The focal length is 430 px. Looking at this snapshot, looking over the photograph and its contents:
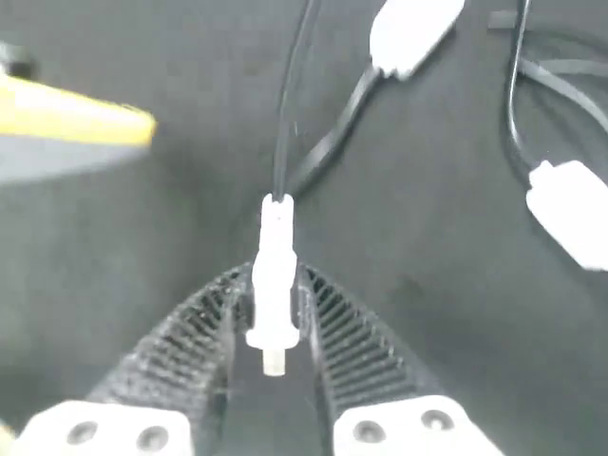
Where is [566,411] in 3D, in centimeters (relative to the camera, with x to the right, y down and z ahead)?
(13.0, 9.3, 21.0)

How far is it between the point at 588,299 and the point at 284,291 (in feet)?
0.60

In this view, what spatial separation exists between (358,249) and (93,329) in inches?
5.69

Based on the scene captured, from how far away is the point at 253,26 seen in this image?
255mm

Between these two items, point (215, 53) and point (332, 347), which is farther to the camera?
point (215, 53)

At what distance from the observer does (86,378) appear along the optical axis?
221mm

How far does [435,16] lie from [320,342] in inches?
7.90

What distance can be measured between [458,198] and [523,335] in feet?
0.25

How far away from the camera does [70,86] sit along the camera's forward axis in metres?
0.25

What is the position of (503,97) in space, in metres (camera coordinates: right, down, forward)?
(0.114, -0.069, 0.240)

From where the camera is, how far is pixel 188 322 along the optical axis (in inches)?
4.00

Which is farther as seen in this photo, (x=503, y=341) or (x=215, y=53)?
(x=215, y=53)

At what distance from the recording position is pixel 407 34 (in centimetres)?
22.9

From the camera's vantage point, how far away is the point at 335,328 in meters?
0.10

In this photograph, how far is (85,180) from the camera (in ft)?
0.79

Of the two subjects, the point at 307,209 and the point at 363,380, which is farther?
the point at 307,209

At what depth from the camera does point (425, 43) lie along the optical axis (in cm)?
23.1
